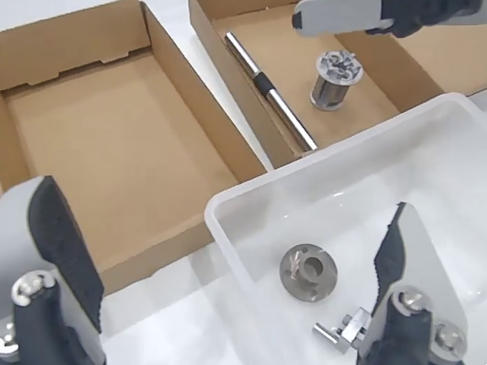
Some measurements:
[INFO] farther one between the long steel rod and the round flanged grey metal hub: the long steel rod
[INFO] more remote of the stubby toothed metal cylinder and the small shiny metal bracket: the stubby toothed metal cylinder
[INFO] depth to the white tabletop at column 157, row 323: 12 inches
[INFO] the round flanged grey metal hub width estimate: 2 inches
